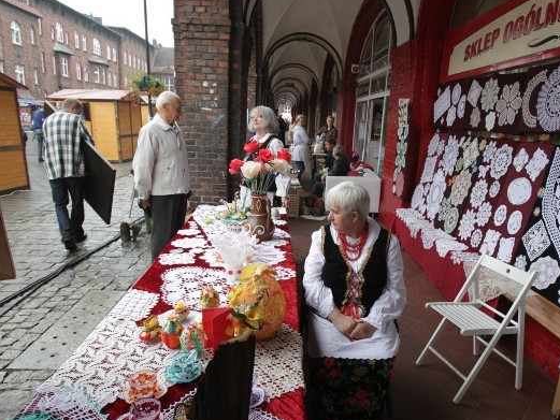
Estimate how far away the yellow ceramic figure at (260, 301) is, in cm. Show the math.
Endpoints: (257, 263), (258, 340)
Actual size ≈ 34.4 cm
Size in the image = √((258 − 257)² + (340 − 263)²) = 77 px
Focal length ≈ 400 px
Depth = focal length × actual size / size in the image = 400 × 34.4 / 77 = 178.7 cm
